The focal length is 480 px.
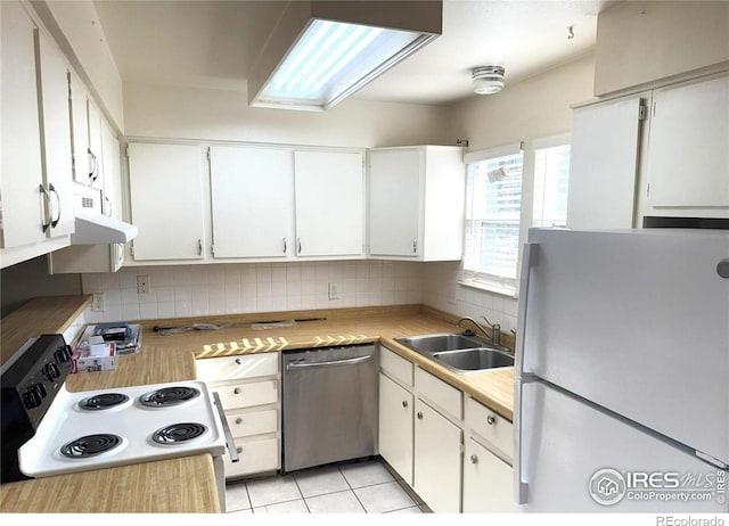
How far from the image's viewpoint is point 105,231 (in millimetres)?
1727

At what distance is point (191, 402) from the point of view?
193 centimetres

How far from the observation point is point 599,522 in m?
1.25

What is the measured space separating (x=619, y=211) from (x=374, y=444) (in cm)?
223

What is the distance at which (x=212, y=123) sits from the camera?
309cm

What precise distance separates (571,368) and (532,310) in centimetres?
23

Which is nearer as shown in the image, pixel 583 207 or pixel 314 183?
pixel 583 207

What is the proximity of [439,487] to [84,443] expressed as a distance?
68.8 inches

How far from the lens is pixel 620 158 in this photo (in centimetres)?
176

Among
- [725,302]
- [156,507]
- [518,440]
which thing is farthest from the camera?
[518,440]

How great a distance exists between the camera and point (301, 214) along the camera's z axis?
3.29 meters

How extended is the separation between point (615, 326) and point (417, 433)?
1751 mm

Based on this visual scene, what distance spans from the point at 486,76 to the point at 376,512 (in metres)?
2.48

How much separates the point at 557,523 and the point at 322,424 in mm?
2001

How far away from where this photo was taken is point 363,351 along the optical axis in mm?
3166

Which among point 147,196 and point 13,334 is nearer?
point 13,334

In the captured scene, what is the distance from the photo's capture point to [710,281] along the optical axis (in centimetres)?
106

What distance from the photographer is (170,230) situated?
3.03 metres

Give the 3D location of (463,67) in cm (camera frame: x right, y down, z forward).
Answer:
(52, -104, 257)

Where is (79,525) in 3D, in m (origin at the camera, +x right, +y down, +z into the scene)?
(-0.66, 0.61, 1.13)

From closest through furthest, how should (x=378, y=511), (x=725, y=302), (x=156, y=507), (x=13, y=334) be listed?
(x=725, y=302)
(x=156, y=507)
(x=13, y=334)
(x=378, y=511)

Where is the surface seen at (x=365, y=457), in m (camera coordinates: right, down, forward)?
(0.00, 1.32, 3.29)

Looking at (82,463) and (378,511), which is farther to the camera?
(378,511)
